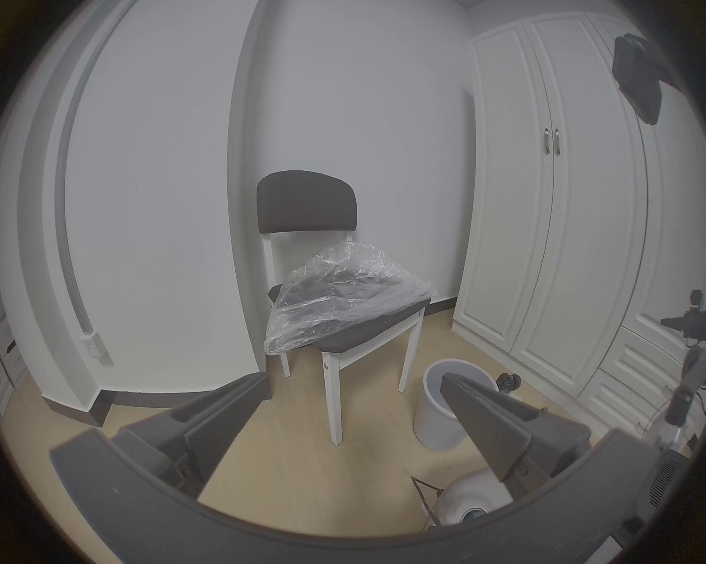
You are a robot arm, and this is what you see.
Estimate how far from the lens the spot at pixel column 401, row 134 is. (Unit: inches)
30.7
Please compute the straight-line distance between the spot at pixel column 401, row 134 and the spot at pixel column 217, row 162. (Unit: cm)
83.8
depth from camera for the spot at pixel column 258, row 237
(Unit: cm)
70.9
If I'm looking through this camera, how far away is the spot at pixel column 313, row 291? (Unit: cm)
42.1
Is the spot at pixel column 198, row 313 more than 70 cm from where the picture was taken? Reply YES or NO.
NO
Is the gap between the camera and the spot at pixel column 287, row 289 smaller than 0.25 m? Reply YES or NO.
NO
